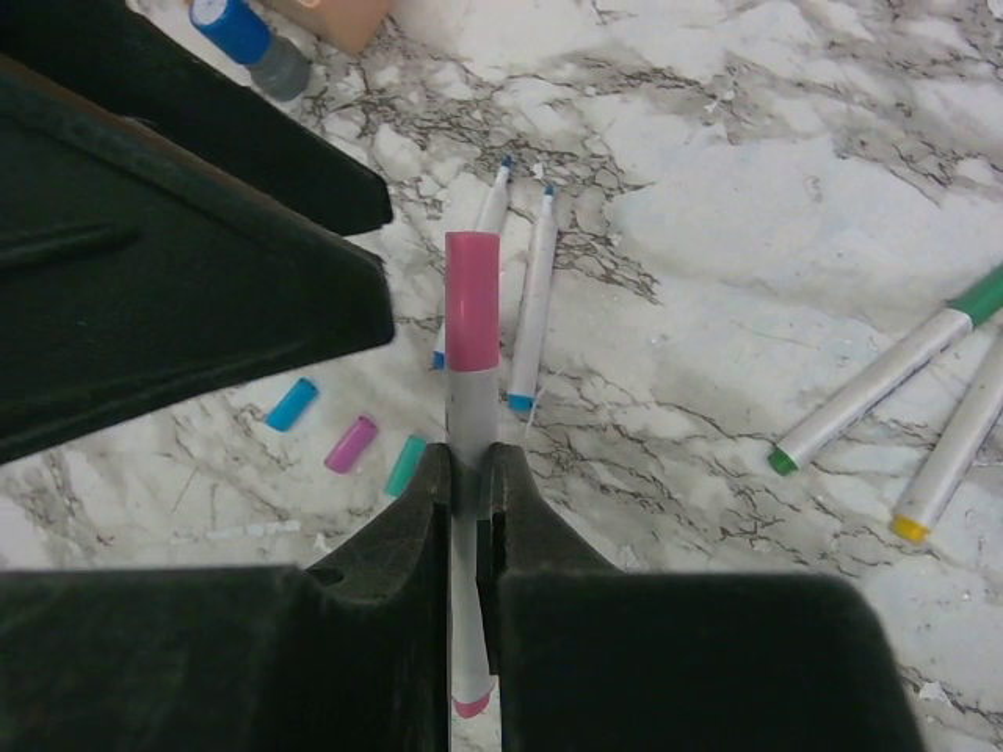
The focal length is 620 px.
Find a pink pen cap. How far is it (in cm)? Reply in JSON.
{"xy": [361, 434], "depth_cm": 31.7}
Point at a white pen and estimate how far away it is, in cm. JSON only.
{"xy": [535, 306], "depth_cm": 30.0}
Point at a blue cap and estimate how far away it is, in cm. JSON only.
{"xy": [245, 32], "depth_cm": 32.0}
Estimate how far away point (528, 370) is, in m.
0.294
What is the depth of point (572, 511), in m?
0.285
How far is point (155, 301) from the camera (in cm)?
8.3
